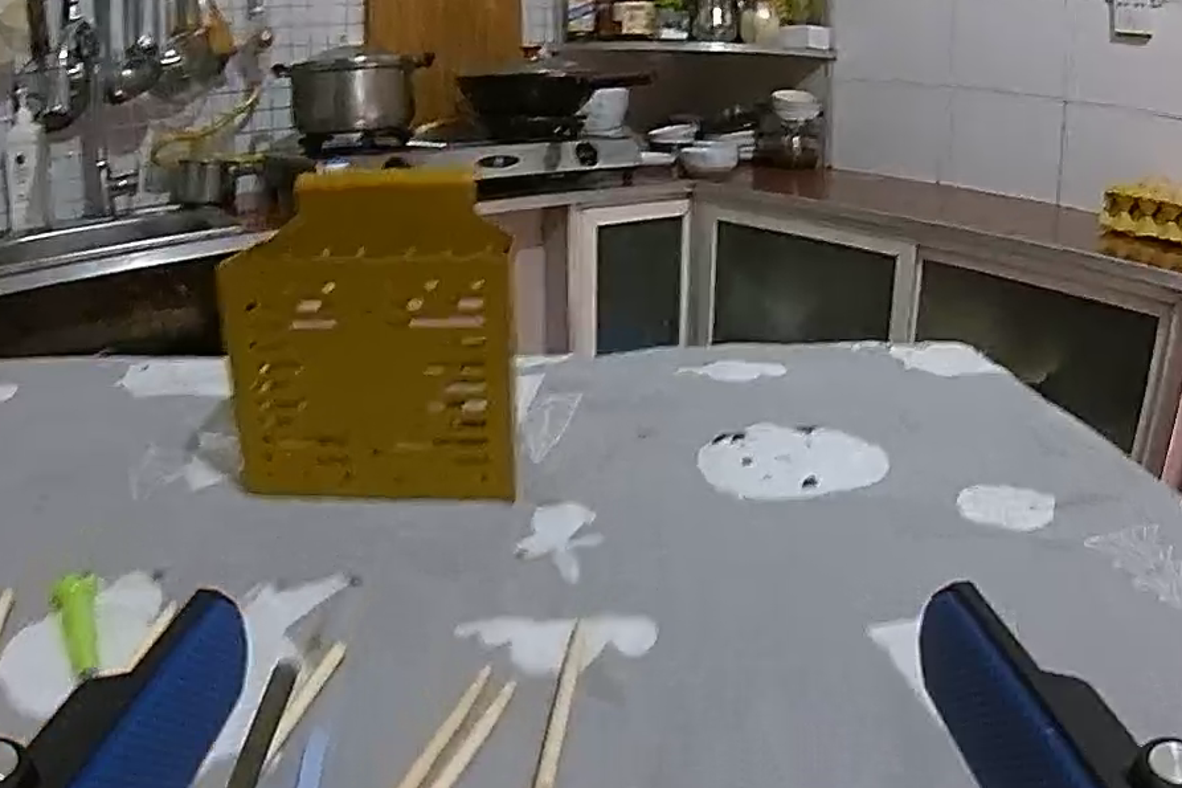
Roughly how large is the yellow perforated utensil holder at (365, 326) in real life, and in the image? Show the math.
Real size ≈ 18.2 cm
Edges: (363, 171), (368, 497)
Apparent size = √((368 - 363)² + (497 - 171)²) = 326 px
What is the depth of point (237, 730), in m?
0.25
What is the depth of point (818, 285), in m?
1.53
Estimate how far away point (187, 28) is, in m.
1.46
